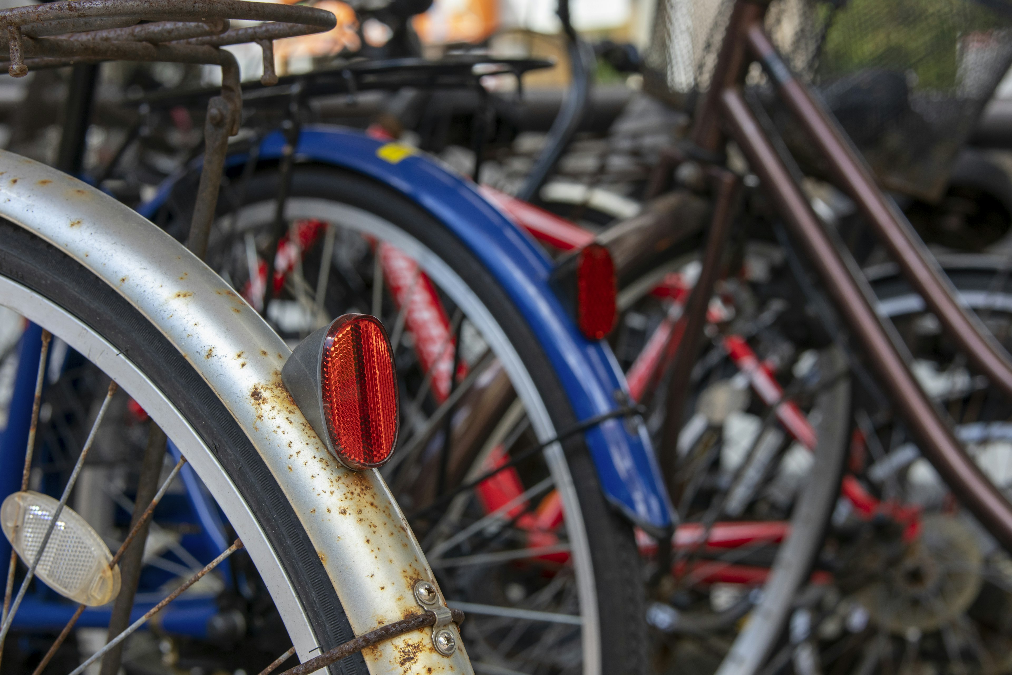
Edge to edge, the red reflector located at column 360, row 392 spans 4.3 cm.
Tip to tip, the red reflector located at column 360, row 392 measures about 8.8 cm.
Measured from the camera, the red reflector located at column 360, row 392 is 71.5 cm away.
